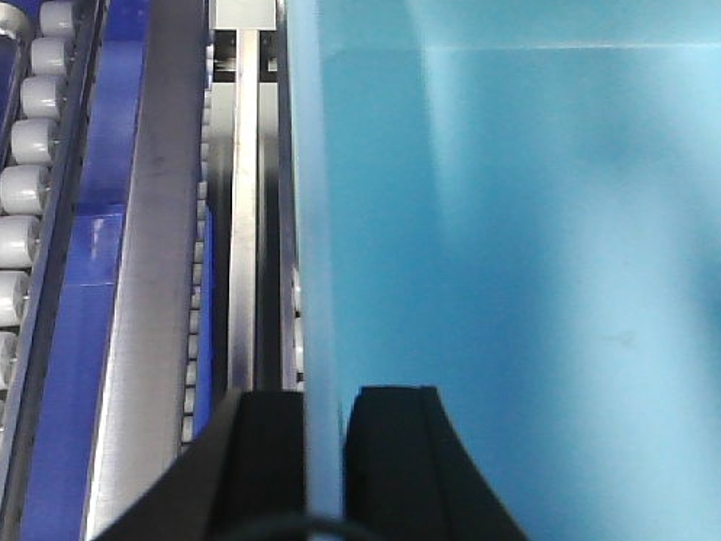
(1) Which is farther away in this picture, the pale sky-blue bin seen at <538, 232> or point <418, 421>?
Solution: Looks like the pale sky-blue bin seen at <538, 232>.
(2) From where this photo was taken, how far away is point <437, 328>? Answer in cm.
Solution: It's 20.5 centimetres away.
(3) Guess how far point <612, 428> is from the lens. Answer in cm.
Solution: That's 20.0 centimetres.
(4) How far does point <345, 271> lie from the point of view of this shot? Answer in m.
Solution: Roughly 0.232 metres from the viewpoint.
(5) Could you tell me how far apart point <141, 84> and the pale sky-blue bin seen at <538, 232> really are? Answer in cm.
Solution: 26.4 centimetres or so.
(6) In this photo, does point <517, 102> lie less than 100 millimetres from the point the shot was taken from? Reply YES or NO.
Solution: NO.
